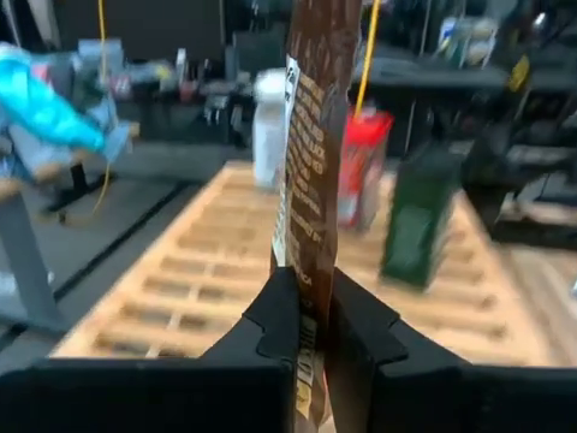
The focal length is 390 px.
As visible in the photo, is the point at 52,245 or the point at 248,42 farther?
the point at 248,42

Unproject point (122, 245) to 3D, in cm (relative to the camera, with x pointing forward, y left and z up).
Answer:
(210.6, 92.8, -16.4)

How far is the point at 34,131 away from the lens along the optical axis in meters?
1.041

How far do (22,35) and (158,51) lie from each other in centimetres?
141.0

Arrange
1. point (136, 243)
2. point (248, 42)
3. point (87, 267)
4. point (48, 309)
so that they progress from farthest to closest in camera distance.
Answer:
1. point (248, 42)
2. point (136, 243)
3. point (87, 267)
4. point (48, 309)

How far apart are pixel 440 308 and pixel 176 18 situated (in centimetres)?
282.0

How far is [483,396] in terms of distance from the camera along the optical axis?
0.036m

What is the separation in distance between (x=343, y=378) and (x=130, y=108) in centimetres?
233.6

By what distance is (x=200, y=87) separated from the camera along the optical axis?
2.169m

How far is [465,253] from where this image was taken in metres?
0.309

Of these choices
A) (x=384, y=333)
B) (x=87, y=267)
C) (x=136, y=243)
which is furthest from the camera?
(x=136, y=243)

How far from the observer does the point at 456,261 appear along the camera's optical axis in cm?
30.0

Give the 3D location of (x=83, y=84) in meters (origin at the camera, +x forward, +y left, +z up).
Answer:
(1.239, 0.675, 0.433)

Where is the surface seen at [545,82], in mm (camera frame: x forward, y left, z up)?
(439, -278, 146)

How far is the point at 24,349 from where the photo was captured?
1500 mm

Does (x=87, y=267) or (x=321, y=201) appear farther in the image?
(x=87, y=267)

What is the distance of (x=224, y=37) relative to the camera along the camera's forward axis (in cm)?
251.9

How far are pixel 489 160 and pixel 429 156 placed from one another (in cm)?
26.5

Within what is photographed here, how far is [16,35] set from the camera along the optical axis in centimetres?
305.7

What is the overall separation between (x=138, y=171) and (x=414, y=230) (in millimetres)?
3233

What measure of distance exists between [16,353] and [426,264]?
179.0cm

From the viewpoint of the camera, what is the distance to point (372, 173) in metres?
0.313
